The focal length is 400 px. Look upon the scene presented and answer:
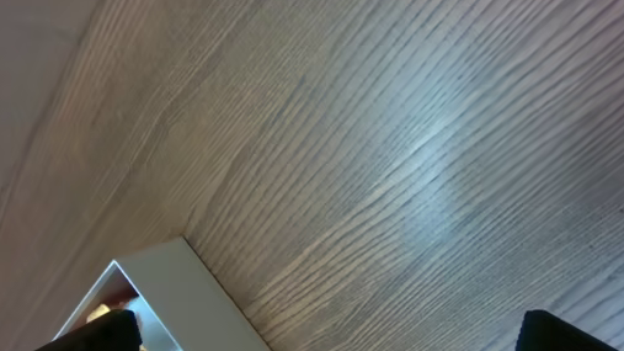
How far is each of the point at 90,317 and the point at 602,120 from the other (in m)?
0.517

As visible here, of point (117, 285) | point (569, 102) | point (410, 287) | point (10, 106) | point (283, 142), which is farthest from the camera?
point (10, 106)

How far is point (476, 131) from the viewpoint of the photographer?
1.046 ft

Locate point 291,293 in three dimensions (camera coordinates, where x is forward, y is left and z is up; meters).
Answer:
(0.408, 0.021, -0.122)

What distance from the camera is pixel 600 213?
0.289m

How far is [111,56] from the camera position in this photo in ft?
1.560

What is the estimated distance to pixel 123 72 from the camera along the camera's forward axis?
0.471 m

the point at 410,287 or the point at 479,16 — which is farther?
the point at 410,287

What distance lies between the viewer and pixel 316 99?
0.374 meters

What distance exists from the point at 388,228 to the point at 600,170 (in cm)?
16.8

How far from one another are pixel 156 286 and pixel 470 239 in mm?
293

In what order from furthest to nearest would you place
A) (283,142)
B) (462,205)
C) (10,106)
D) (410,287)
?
1. (10,106)
2. (283,142)
3. (410,287)
4. (462,205)

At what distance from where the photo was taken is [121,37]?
46.6cm

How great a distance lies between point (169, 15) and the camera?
0.434 metres

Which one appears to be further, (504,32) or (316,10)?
(316,10)

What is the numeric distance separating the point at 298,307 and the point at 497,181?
22.7cm

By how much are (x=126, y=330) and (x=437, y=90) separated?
11.73 inches

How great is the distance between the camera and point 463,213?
33.0 centimetres

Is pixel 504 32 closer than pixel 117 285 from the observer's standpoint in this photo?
Yes

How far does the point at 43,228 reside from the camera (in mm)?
565

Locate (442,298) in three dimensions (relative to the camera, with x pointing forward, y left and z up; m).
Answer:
(0.343, -0.115, -0.108)

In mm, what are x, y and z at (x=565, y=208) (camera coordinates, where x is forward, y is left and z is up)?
(298, -194, -26)

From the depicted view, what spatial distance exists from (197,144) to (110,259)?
0.691ft
